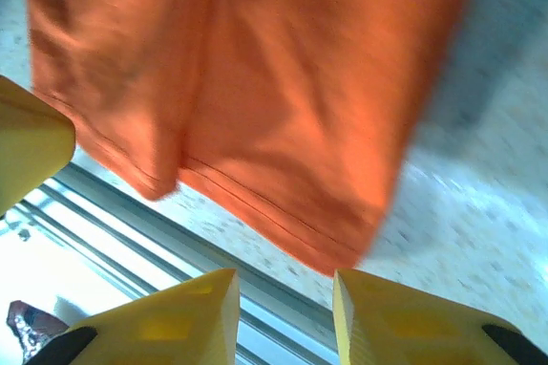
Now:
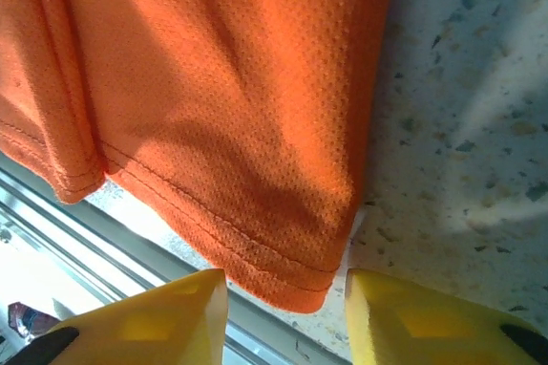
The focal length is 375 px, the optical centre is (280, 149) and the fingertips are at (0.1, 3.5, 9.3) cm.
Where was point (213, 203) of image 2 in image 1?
[286, 206]
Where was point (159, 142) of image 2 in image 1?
[248, 163]
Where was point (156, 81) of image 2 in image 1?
[256, 124]
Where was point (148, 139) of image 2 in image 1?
[238, 159]
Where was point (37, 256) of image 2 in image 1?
[59, 254]
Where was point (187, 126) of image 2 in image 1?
[274, 155]
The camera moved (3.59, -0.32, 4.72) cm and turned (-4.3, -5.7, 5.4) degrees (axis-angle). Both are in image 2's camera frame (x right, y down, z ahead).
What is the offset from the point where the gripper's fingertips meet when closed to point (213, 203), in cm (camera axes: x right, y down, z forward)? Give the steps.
Same point in image 1: (286, 206)
Lens distortion: small
With the camera's turn undone = (286, 206) rotated by (4.3, 5.7, -5.4) degrees = (327, 175)
Disparity in x = 327 - 213 = 114 px
Pixels from centre = 327 - 280 = 47 px
Depth = (focal length * move right - pixels from centre * move ahead) / disparity = (375 * 3.59 - 47 * 4.72) / 114 = (1346.25 - 221.84) / 114 = 1124.41 / 114 = 9.9 cm
Right of the camera = (x - centre x) * depth / focal length = (213 - 280) * 9.9 / 375 = -1.8 cm
Down from the camera = (y - centre y) * depth / focal length = (203 - 149) * 9.9 / 375 = 1.4 cm
Offset = (right, down, depth) - fingertips = (-1.8, 1.4, 9.9) - (0.1, 3.5, 9.3) = (-1.9, -2.1, 0.6) cm
Between the fingers? maybe
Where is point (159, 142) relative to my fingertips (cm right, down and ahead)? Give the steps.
Same point in image 1: (248, 163)
Lens distortion: small
With the camera's turn undone = (248, 163) rotated by (4.3, 5.7, -5.4) degrees = (285, 136)
Disparity in x = 285 - 159 = 126 px
Pixels from centre = 285 - 280 = 5 px
Depth = (focal length * move right - pixels from centre * move ahead) / disparity = (375 * 3.59 - 5 * 4.72) / 126 = (1346.25 - 23.6) / 126 = 1322.65 / 126 = 10.5 cm
Right of the camera = (x - centre x) * depth / focal length = (159 - 280) * 10.5 / 375 = -3.4 cm
Down from the camera = (y - centre y) * depth / focal length = (142 - 149) * 10.5 / 375 = -0.2 cm
Offset = (right, down, depth) - fingertips = (-3.4, -0.2, 10.5) - (0.1, 3.5, 9.3) = (-3.5, -3.7, 1.2) cm
Between the fingers? no
